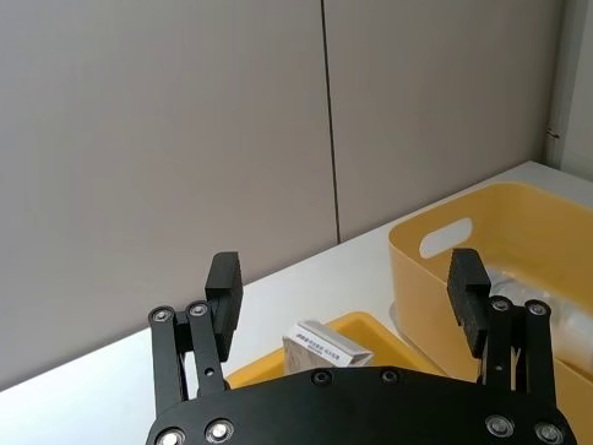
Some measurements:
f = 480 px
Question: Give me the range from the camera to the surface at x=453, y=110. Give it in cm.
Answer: Roughly 69.8 centimeters from the viewpoint.

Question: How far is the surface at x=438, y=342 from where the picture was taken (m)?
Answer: About 0.444 meters from the camera.

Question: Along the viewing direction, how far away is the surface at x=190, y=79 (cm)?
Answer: Around 44.8 centimeters.

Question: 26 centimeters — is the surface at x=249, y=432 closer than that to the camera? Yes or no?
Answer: Yes

